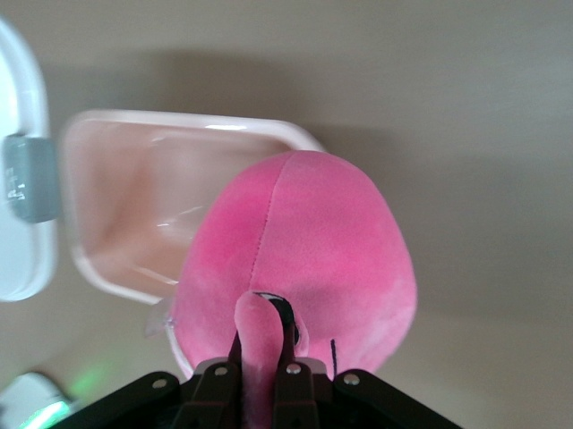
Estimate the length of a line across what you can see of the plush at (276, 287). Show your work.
Physical size ≈ 15.0 cm
Edges: (176, 341), (396, 224)
Size in the image = sqrt((396 - 176)^2 + (341 - 224)^2) = 249 px
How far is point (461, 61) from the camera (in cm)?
38.5
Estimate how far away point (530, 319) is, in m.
0.44
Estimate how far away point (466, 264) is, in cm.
44.7
